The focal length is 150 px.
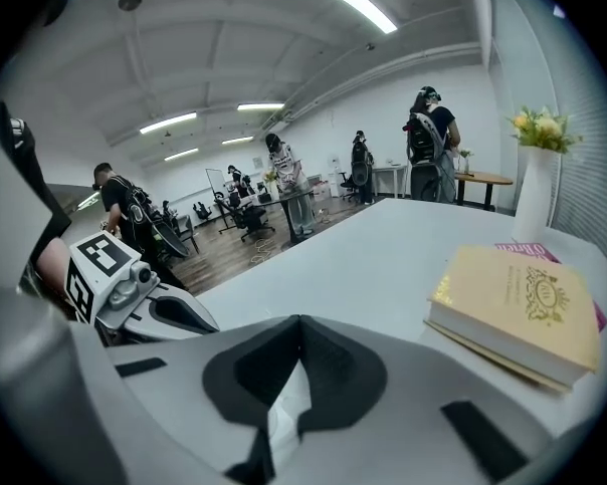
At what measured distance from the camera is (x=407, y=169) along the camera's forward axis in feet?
8.845

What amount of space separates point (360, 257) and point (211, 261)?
107.40 inches

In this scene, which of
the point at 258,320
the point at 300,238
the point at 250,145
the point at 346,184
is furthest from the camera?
the point at 250,145

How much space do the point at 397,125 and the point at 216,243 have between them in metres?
4.810

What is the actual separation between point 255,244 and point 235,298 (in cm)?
244.2

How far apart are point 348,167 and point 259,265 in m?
4.397

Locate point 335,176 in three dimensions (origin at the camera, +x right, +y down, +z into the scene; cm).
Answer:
(90.4, -188.4, 406.3)

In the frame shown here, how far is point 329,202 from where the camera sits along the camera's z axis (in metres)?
3.978

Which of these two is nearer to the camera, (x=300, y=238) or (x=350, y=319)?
(x=350, y=319)

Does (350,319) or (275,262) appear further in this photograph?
(275,262)

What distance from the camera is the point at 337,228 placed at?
1.621 feet

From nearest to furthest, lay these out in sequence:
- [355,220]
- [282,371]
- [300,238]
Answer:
1. [282,371]
2. [355,220]
3. [300,238]

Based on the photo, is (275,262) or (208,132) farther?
(208,132)

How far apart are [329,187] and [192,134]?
5.256 meters

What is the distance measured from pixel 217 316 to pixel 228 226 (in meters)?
4.493

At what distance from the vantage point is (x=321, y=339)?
79mm

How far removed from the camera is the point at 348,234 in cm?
44.0

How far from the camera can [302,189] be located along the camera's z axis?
2.056 m

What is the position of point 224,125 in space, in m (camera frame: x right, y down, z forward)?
(-2.846, -4.275, 4.295)

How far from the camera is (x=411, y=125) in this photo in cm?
95.7

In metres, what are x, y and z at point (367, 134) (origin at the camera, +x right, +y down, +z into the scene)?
(1.567, -2.647, 3.085)

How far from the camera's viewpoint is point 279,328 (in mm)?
88

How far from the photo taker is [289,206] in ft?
7.547
